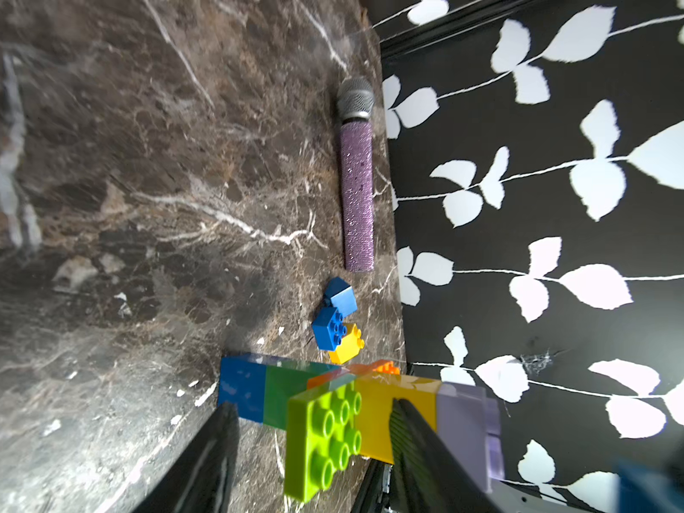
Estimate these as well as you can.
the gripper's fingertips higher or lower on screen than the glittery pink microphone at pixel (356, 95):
Lower.
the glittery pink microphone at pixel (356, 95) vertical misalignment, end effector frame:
Up by 9 cm.
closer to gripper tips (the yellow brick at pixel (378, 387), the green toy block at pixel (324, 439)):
The green toy block.
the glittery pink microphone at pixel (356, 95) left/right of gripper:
Right.
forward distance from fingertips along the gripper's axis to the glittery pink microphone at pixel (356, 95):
35 cm.
